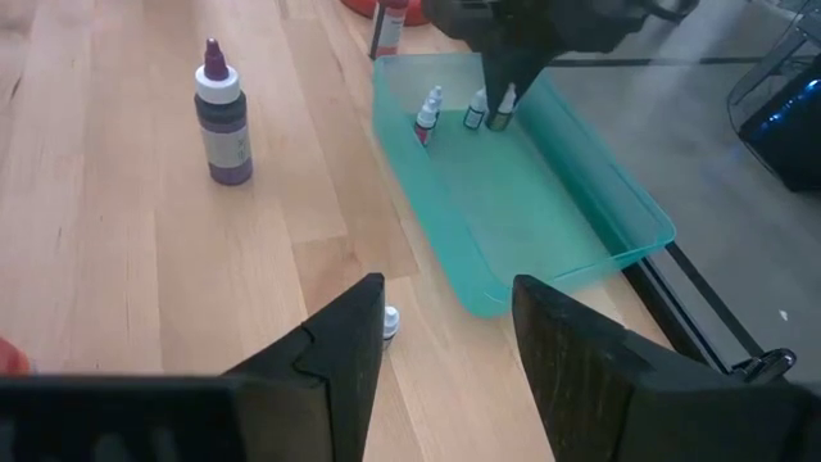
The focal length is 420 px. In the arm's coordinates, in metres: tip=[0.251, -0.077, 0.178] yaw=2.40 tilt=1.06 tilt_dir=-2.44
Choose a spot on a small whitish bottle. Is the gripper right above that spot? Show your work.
Small whitish bottle: pixel (477, 109)
Going straight down, the gripper lands at: (357, 454)
Offset right in the picture ~ 0.098 m
Offset up in the picture ~ 0.324 m
Picture right, in the arm's axes = (cos(yaw), sin(yaw)) = (cos(2.40), sin(2.40)) = (-0.737, 0.675)
Picture up, in the arm's axes = (-sin(yaw), cos(yaw)) = (-0.675, -0.737)
Move = offset right * picture right + offset up * picture up = 0.098 * (-0.737, 0.675) + 0.324 * (-0.675, -0.737) = (-0.291, -0.173) m
New position = tip + move = (0.251, -0.077) + (-0.291, -0.173) = (-0.040, -0.250) m
Distance to move = sqrt((-0.291)**2 + (-0.173)**2) = 0.339 m
Lined up (within 0.02 m)? 0.339 >= 0.02, so no
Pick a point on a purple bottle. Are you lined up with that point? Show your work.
Purple bottle: pixel (221, 96)
Going straight down, the gripper lands at: (357, 454)
Offset right in the picture ~ -0.120 m
Offset up in the picture ~ 0.193 m
Picture right, in the arm's axes = (cos(yaw), sin(yaw)) = (cos(2.40), sin(2.40)) = (-0.737, 0.675)
Picture up, in the arm's axes = (-sin(yaw), cos(yaw)) = (-0.675, -0.737)
Move = offset right * picture right + offset up * picture up = -0.120 * (-0.737, 0.675) + 0.193 * (-0.675, -0.737) = (-0.042, -0.223) m
New position = tip + move = (0.251, -0.077) + (-0.042, -0.223) = (0.209, -0.300) m
Distance to move = sqrt((-0.042)**2 + (-0.223)**2) = 0.227 m
Lined up (within 0.02 m)? 0.227 >= 0.02, so no
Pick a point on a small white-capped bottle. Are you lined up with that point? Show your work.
Small white-capped bottle: pixel (426, 117)
Going straight down, the gripper lands at: (357, 454)
Offset right in the picture ~ 0.039 m
Offset up in the picture ~ 0.283 m
Picture right, in the arm's axes = (cos(yaw), sin(yaw)) = (cos(2.40), sin(2.40)) = (-0.737, 0.675)
Picture up, in the arm's axes = (-sin(yaw), cos(yaw)) = (-0.675, -0.737)
Move = offset right * picture right + offset up * picture up = 0.039 * (-0.737, 0.675) + 0.283 * (-0.675, -0.737) = (-0.220, -0.182) m
New position = tip + move = (0.251, -0.077) + (-0.220, -0.182) = (0.031, -0.259) m
Distance to move = sqrt((-0.220)**2 + (-0.182)**2) = 0.286 m
Lined up (within 0.02 m)? 0.286 >= 0.02, so no
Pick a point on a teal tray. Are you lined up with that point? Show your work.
Teal tray: pixel (529, 204)
Going straight down, the gripper lands at: (357, 454)
Offset right in the picture ~ 0.152 m
Offset up in the picture ~ 0.228 m
Picture right, in the arm's axes = (cos(yaw), sin(yaw)) = (cos(2.40), sin(2.40)) = (-0.737, 0.675)
Picture up, in the arm's axes = (-sin(yaw), cos(yaw)) = (-0.675, -0.737)
Move = offset right * picture right + offset up * picture up = 0.152 * (-0.737, 0.675) + 0.228 * (-0.675, -0.737) = (-0.266, -0.065) m
New position = tip + move = (0.251, -0.077) + (-0.266, -0.065) = (-0.015, -0.142) m
Distance to move = sqrt((-0.266)**2 + (-0.065)**2) = 0.274 m
Lined up (within 0.02 m)? 0.274 >= 0.02, so no
